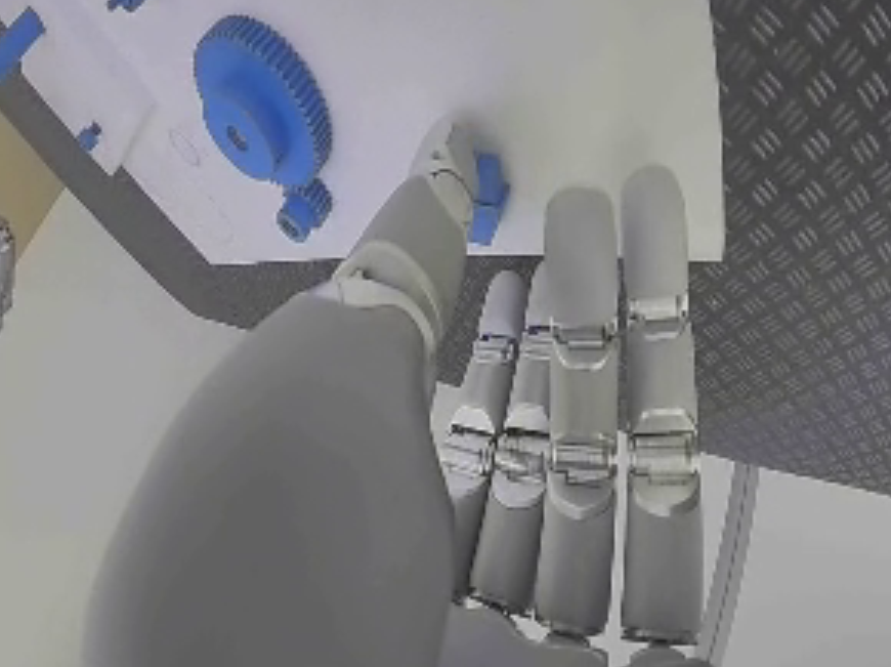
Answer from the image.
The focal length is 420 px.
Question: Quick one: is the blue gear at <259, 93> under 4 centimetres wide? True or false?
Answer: false

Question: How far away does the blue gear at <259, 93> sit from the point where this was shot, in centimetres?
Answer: 12.6 centimetres

